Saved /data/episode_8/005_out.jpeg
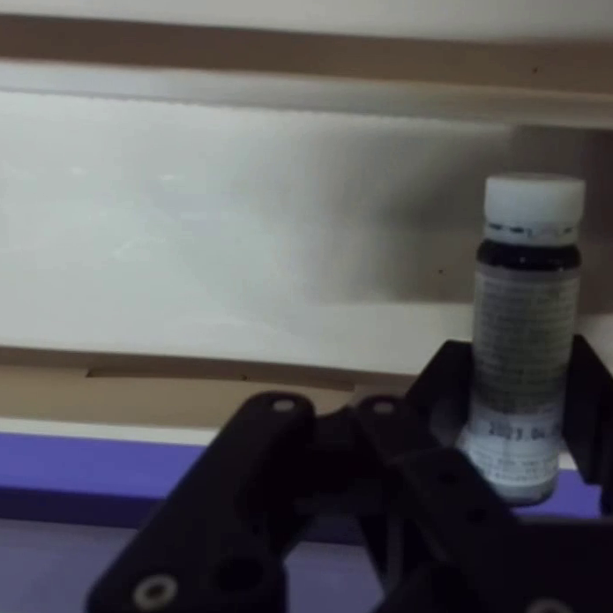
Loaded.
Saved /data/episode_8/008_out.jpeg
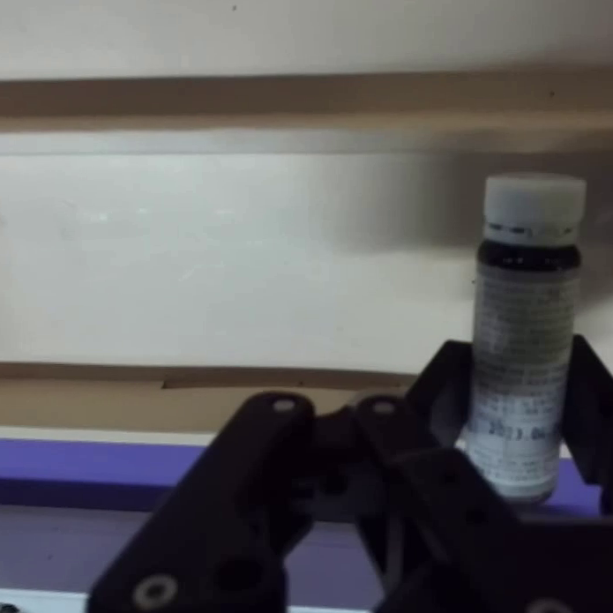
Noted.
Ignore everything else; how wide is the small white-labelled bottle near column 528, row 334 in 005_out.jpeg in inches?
The true width of the small white-labelled bottle near column 528, row 334 in 005_out.jpeg is 0.9 inches.
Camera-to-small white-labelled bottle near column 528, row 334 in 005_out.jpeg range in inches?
The distance from the camera to the small white-labelled bottle near column 528, row 334 in 005_out.jpeg is 5.7 inches.
